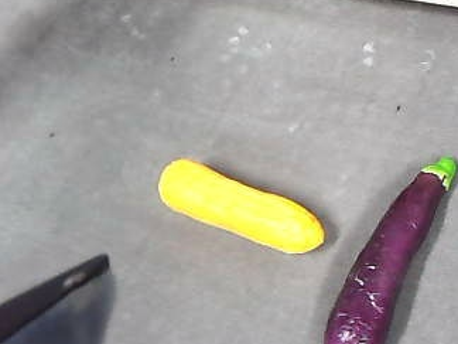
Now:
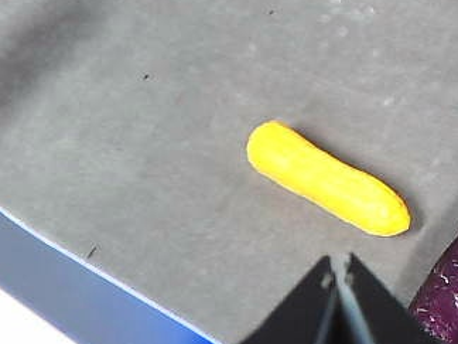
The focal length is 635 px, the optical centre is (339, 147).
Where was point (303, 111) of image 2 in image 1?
[212, 146]
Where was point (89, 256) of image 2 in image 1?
hidden
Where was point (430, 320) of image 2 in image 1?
[350, 322]
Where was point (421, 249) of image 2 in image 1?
[339, 260]
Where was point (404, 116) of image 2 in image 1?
[310, 139]
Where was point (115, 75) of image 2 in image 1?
[20, 137]
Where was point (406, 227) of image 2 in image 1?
[320, 241]
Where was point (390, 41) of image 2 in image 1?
[289, 72]
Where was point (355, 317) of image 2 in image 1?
on the gripper
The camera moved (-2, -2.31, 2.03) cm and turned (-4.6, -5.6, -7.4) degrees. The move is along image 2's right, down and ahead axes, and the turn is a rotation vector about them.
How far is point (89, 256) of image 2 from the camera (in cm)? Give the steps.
Same point in image 1: hidden, so can't triangulate
Depth ~ 47.2 cm
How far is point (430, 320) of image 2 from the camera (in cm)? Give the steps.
Same point in image 1: (350, 322)
Lens distortion: small
Corrected for the turn = (350, 322) rotated by (4.6, 5.6, 7.4) degrees = (392, 273)
Shift in y = 273 - 320 = -47 px
Pixels from centre = 273 - 147 = 126 px
Depth = (focal length * move down - pixels from centre * move ahead) / shift = (635 * (-2.31) - 126 * 2.03) / (-47) = (-1466.85 - 255.78) / (-47) = -1722.63 / (-47) = 36.7 cm
